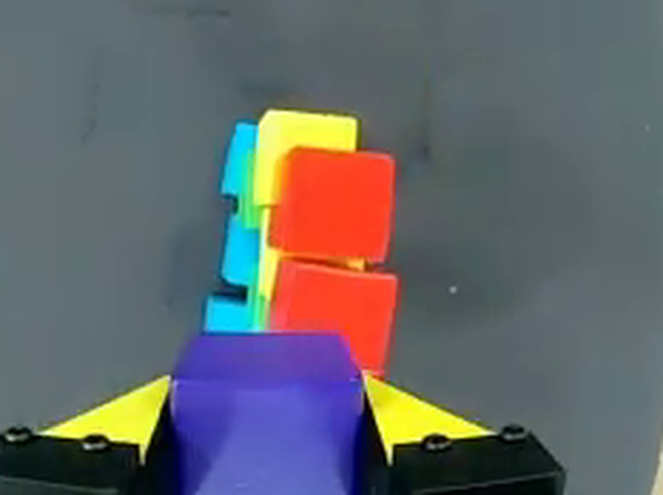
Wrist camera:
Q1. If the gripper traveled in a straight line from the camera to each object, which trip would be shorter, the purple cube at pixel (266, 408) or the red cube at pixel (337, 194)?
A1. the purple cube

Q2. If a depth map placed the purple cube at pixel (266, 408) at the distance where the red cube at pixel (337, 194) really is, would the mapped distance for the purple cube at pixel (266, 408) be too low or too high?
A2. too high

